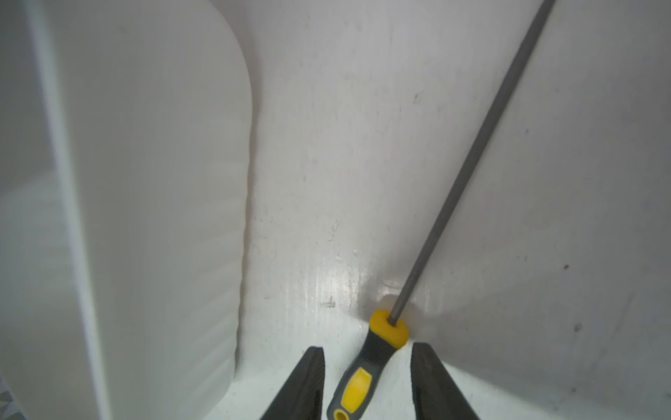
range to the yellow-and-black handle from gripper tips:
0.02 m
